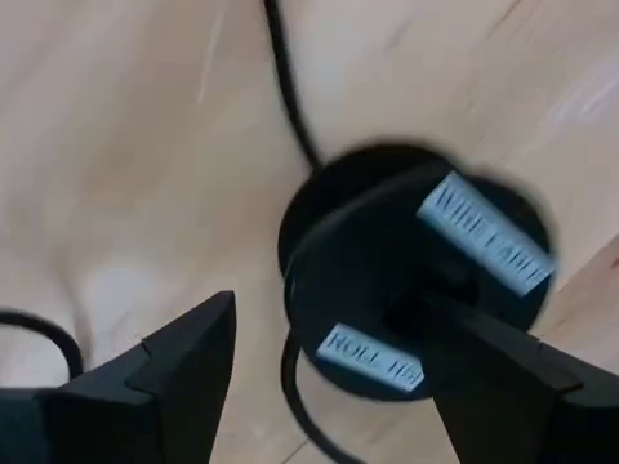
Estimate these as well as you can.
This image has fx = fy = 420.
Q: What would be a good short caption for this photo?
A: Labelled black reel between gripper jaws
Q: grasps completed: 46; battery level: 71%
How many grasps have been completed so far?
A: 46 grasps have been completed.
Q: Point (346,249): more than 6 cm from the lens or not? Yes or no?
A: yes
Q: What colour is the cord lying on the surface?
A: The cord is black.
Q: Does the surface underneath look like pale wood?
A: Yes, it looks like pale wood.
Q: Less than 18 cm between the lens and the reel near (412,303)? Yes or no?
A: yes
